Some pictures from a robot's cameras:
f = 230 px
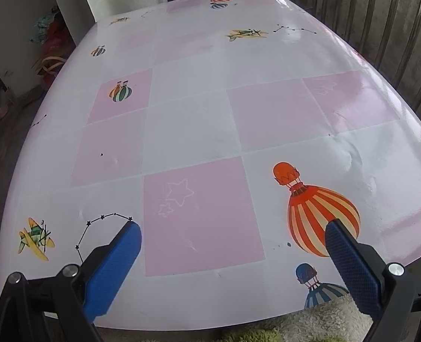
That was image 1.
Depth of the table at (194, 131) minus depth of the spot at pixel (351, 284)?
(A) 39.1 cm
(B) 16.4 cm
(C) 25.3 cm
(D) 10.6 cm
(B)
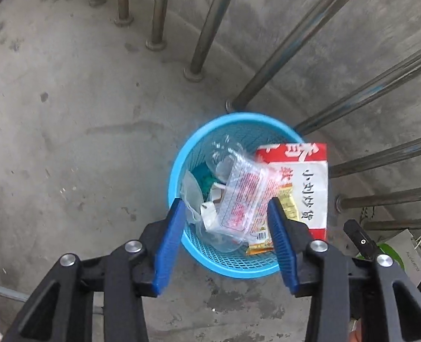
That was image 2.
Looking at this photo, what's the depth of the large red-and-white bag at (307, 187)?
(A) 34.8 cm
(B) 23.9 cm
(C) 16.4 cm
(A)
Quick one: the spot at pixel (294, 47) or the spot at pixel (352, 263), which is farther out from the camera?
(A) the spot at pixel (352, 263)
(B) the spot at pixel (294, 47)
(B)
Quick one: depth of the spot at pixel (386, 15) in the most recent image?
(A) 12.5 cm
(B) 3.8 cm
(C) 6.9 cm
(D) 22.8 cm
(D)
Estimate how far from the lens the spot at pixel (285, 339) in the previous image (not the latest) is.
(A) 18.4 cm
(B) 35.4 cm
(A)
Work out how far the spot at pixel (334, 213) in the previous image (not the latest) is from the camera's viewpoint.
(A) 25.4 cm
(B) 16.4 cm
(B)
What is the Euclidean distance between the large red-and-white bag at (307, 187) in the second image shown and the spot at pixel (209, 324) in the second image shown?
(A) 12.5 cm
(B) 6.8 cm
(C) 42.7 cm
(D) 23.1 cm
(C)
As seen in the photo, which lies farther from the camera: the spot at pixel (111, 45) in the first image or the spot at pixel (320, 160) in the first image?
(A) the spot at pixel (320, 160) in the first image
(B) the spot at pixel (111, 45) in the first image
(B)
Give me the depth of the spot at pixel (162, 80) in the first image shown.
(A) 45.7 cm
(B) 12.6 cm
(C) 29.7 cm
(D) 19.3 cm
(C)
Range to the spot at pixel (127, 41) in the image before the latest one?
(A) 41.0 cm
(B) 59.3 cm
(A)
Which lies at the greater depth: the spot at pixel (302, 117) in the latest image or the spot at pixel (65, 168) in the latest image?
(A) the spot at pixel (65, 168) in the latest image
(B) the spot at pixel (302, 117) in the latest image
(B)
